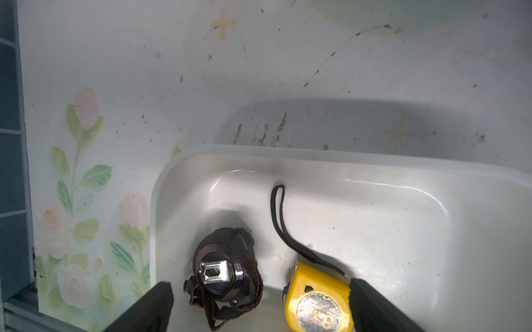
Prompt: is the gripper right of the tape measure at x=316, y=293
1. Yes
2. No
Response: 2

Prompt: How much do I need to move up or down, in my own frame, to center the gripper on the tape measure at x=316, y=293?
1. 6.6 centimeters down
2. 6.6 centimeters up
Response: 1

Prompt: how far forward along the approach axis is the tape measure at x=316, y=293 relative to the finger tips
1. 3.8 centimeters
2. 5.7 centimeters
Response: 1

